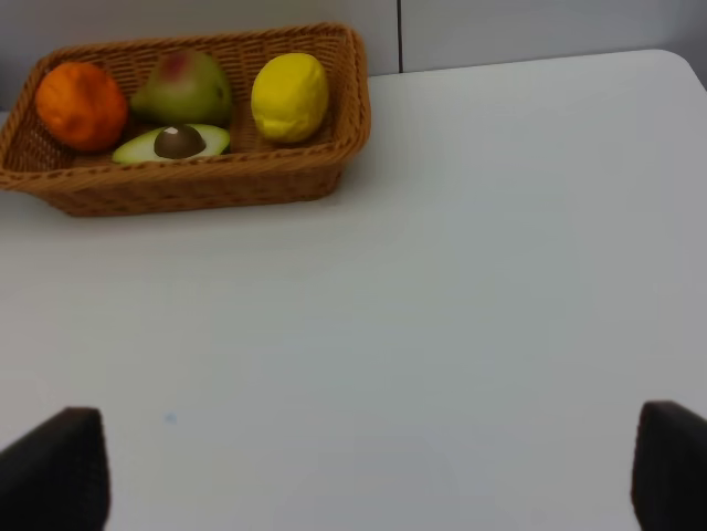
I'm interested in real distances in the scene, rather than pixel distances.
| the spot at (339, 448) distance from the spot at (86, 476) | 30.3 centimeters |
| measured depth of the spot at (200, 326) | 47.5 centimeters |
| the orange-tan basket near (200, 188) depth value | 52.4 centimeters |
